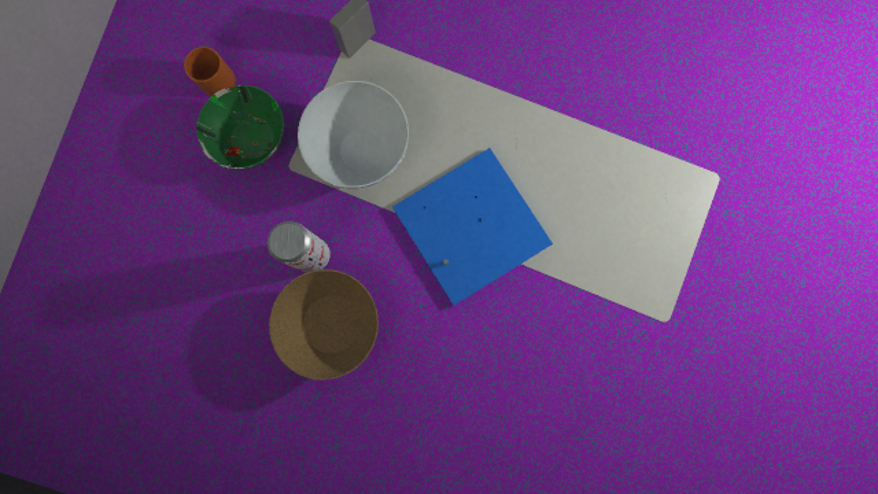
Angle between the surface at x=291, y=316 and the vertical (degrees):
34°
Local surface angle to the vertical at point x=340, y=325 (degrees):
90°
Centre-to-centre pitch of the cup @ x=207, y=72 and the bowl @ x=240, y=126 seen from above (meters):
0.110 m
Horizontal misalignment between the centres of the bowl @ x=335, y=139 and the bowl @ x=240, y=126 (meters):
0.167 m
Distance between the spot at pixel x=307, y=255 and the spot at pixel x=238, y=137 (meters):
0.263 m
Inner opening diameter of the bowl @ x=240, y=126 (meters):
0.121 m
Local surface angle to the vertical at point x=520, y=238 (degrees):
90°
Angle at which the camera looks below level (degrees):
82°
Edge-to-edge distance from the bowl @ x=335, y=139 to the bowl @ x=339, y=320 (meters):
0.114 m
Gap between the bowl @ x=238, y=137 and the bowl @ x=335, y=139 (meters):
0.031 m
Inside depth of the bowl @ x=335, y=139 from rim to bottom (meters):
0.074 m
